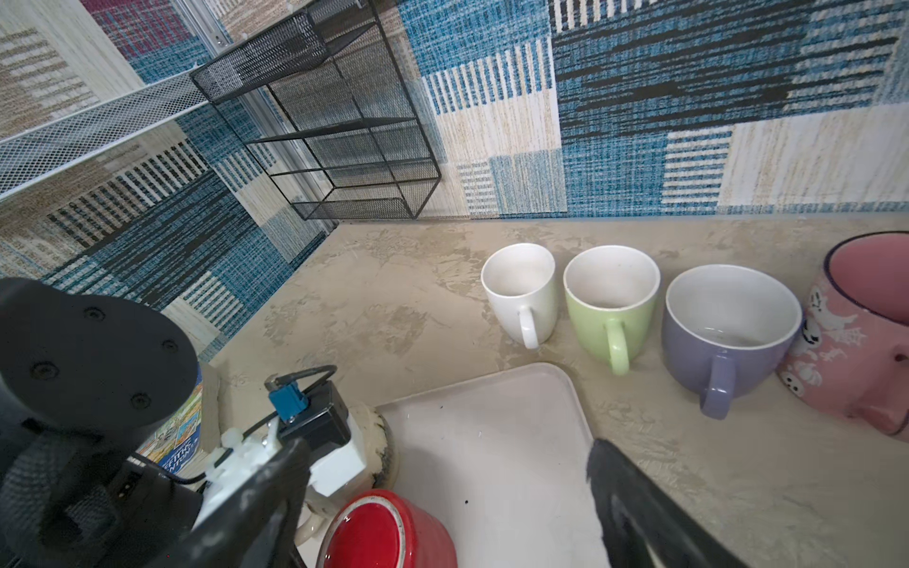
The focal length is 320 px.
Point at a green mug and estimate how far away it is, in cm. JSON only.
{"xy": [610, 279], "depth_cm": 34.5}
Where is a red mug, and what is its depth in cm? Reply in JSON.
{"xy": [383, 533], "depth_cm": 23.5}
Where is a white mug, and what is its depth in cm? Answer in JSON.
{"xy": [519, 269], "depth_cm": 39.5}
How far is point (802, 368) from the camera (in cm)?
25.7
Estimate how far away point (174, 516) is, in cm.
16.5
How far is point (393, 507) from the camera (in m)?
0.241
